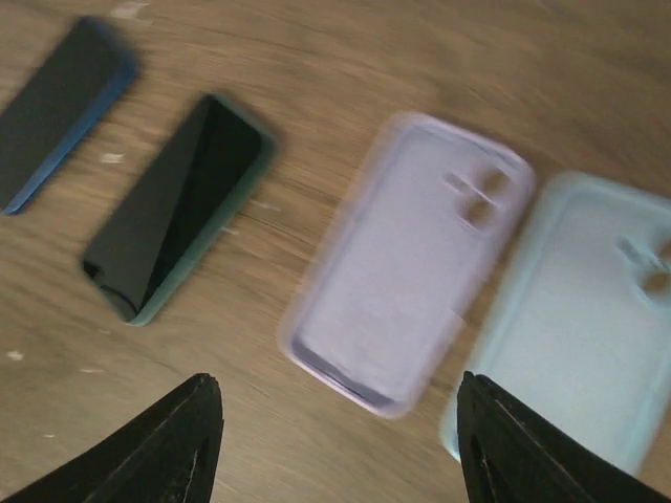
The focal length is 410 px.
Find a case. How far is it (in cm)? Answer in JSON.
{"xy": [411, 248], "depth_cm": 22.1}
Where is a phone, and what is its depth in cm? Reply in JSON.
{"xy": [201, 177], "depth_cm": 25.3}
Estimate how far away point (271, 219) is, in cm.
24.7
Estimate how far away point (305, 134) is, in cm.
24.9
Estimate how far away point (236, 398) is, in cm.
23.8
